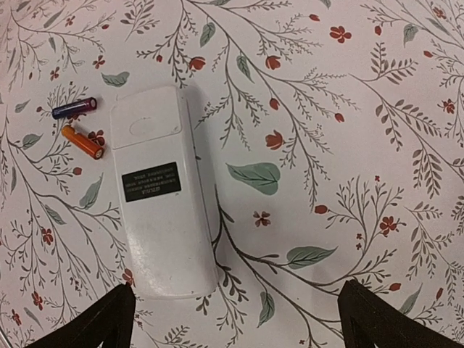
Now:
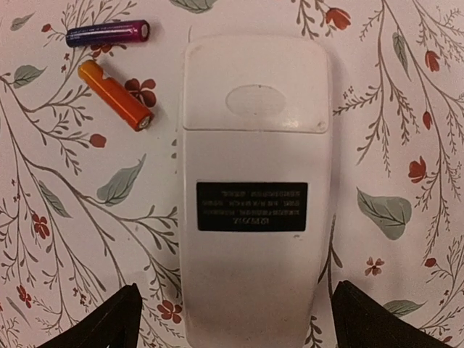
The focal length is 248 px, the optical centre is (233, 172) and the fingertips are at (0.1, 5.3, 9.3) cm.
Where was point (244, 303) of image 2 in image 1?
[160, 247]
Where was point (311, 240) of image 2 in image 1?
[185, 195]
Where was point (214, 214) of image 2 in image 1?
[132, 191]
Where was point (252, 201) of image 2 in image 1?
[149, 178]
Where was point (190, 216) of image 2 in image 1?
[121, 195]
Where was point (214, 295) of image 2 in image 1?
[142, 244]
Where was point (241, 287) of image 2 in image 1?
[155, 235]
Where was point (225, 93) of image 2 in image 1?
[128, 126]
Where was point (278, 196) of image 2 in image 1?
[161, 173]
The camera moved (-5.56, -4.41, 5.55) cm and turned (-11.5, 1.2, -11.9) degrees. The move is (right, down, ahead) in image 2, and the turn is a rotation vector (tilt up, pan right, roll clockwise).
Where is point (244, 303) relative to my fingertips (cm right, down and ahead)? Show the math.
Match in image 1: (160, 247)
Lens distortion: noticeable, but triangulation still works here
With the camera's turn undone = (160, 247) rotated by (11.5, -1.2, 11.9) degrees = (148, 179)
Disparity in y = 179 - 303 = -124 px
Pixels from centre = 179 - 172 = 7 px
Depth = (focal length * move down - pixels from centre * move ahead) / disparity = (248 * (-4.41) - 7 * 5.55) / (-124) = (-1093.68 - 38.85) / (-124) = -1132.53 / (-124) = 9.1 cm
Right of the camera ≈ 0.5 cm
Down from the camera ≈ 5.3 cm
From the fingertips = (right, down, depth) - fingertips = (0.5, 5.3, 9.1) - (0.1, 5.3, 9.3) = (0.4, 0.0, -0.2) cm
Would the fingertips close on that exact spot? yes
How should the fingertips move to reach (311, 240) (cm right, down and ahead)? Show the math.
Match in image 1: (185, 195)
Lens distortion: small
With the camera's turn undone = (185, 195) rotated by (11.5, -1.2, 11.9) degrees = (181, 134)
Disparity in x = 181 - 311 = -130 px
Pixels from centre = 181 - 233 = -52 px
Depth = (focal length * move right - pixels from centre * move ahead) / disparity = (248 * (-5.56) - (-52) * 5.55) / (-130) = (-1378.88 - (-288.6)) / (-130) = -1090.28 / (-130) = 8.4 cm
Right of the camera ≈ 2.8 cm
Down from the camera ≈ 2.4 cm
From the fingertips = (right, down, depth) - fingertips = (2.8, 2.4, 8.4) - (0.1, 5.3, 9.3) = (2.7, -2.9, -0.9) cm
Would the fingertips close on that exact spot? no
